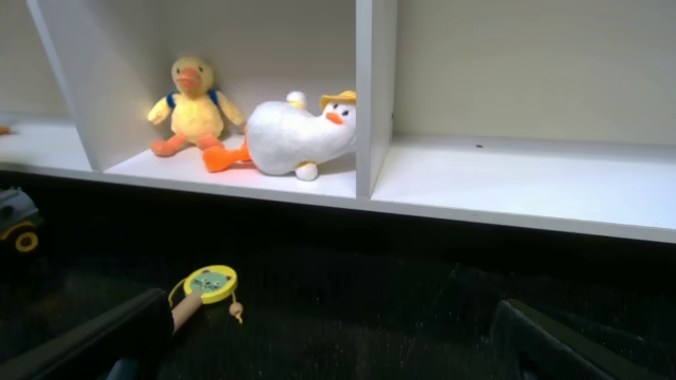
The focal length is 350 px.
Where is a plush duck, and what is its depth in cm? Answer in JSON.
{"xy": [195, 101], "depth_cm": 44.1}
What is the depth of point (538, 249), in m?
0.386
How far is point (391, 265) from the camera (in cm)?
37.0
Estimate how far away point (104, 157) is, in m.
0.400
